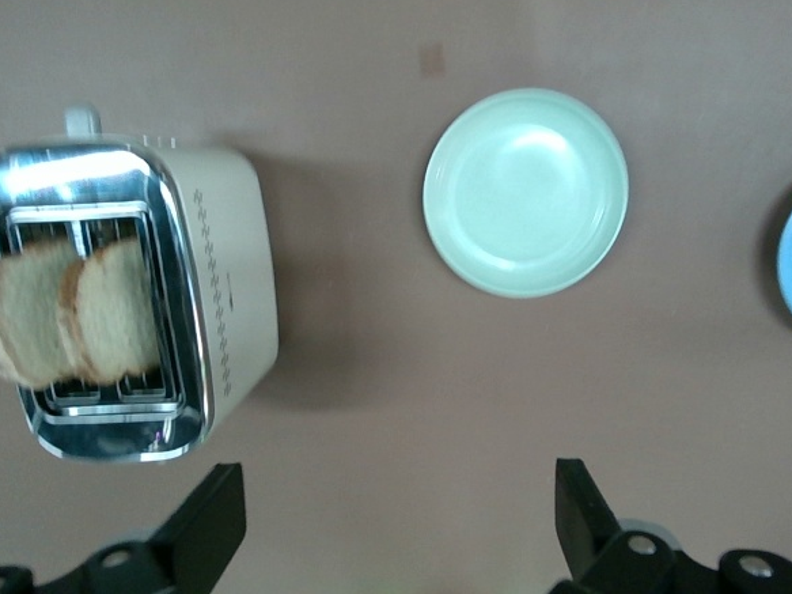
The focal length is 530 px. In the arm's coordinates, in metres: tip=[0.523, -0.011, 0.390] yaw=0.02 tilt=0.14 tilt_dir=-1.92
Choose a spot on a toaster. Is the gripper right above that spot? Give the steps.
Toaster: at (88, 186)
Spot straight below the gripper: (444, 254)
Gap right in the image ≈ -0.243 m
Gap up in the image ≈ 0.082 m
Image right, in the arm's axes = (cos(yaw), sin(yaw)) = (cos(0.02), sin(0.02)) = (1.000, 0.020)
Image up, in the arm's axes = (-sin(yaw), cos(yaw)) = (-0.020, 1.000)
Move = gap right * image right + gap up * image up = -0.243 * (1.000, 0.020) + 0.082 * (-0.020, 1.000) = (-0.245, 0.077) m
Target = tip + move = (0.523, -0.011) + (-0.245, 0.077) = (0.278, 0.066) m
Length of the move = sqrt((-0.245)^2 + 0.077^2) = 0.257 m
Lined up (within 0.02 m)? 0.257 >= 0.02, so no
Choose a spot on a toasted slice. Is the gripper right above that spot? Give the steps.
Toasted slice: at (31, 356)
Spot straight below the gripper: (444, 254)
Gap right in the image ≈ -0.286 m
Gap up in the image ≈ -0.034 m
Image right, in the arm's axes = (cos(yaw), sin(yaw)) = (cos(0.02), sin(0.02)) = (1.000, 0.020)
Image up, in the arm's axes = (-sin(yaw), cos(yaw)) = (-0.020, 1.000)
Move = gap right * image right + gap up * image up = -0.286 * (1.000, 0.020) + (-0.034) * (-0.020, 1.000) = (-0.285, -0.040) m
Target = tip + move = (0.523, -0.011) + (-0.285, -0.040) = (0.238, -0.051) m
Length of the move = sqrt((-0.285)^2 + (-0.040)^2) = 0.288 m
Lined up (within 0.02 m)? 0.288 >= 0.02, so no
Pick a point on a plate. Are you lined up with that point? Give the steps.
Plate: at (527, 176)
Spot straight below the gripper: (444, 254)
Gap right in the image ≈ 0.084 m
Gap up in the image ≈ 0.076 m
Image right, in the arm's axes = (cos(yaw), sin(yaw)) = (cos(0.02), sin(0.02)) = (1.000, 0.020)
Image up, in the arm's axes = (-sin(yaw), cos(yaw)) = (-0.020, 1.000)
Move = gap right * image right + gap up * image up = 0.084 * (1.000, 0.020) + 0.076 * (-0.020, 1.000) = (0.082, 0.078) m
Target = tip + move = (0.523, -0.011) + (0.082, 0.078) = (0.605, 0.067) m
Length of the move = sqrt(0.082^2 + 0.078^2) = 0.113 m
Lined up (within 0.02 m)? 0.113 >= 0.02, so no
